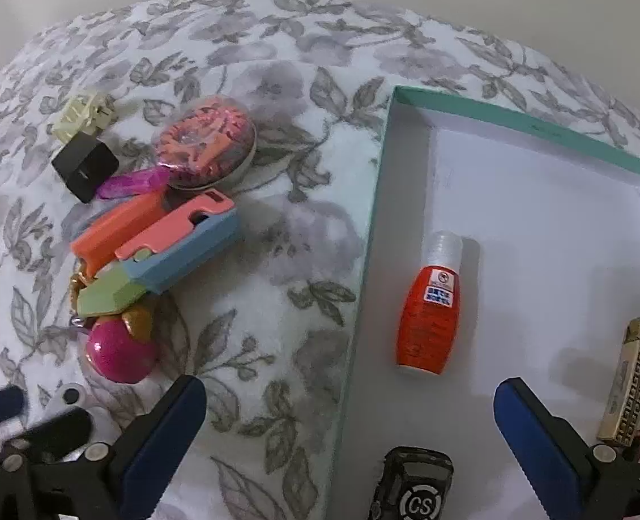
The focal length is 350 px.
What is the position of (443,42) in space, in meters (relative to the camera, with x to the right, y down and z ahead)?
(0.112, -0.210, 0.271)

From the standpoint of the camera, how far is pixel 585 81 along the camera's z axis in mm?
255

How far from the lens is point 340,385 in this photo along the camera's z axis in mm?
165

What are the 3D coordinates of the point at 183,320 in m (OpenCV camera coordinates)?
(-0.076, 0.033, 0.183)

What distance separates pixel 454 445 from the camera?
14.6 cm

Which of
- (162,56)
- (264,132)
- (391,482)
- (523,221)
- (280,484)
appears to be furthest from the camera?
(162,56)

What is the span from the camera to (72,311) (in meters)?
0.178

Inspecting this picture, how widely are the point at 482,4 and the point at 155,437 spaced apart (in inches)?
17.00

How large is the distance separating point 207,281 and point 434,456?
0.489 feet

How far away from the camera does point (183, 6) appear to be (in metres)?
0.344

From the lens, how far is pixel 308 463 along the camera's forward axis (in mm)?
150

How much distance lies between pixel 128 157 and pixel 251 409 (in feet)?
0.682

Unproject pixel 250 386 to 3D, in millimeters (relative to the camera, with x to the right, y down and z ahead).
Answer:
(-36, 64, 167)

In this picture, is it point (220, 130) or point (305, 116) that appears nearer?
point (220, 130)

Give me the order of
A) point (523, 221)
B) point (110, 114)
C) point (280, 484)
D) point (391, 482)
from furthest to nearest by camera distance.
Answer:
point (110, 114)
point (523, 221)
point (280, 484)
point (391, 482)

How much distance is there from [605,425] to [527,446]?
12.8 centimetres

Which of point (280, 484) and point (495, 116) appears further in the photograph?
point (495, 116)

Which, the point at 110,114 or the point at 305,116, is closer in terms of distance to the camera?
the point at 305,116

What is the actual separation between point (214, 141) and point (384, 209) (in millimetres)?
109

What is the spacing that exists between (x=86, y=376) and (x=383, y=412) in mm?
177

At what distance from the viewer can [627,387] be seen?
0.429 feet

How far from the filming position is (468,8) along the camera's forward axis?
28.0 cm

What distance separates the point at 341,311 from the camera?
0.590 ft
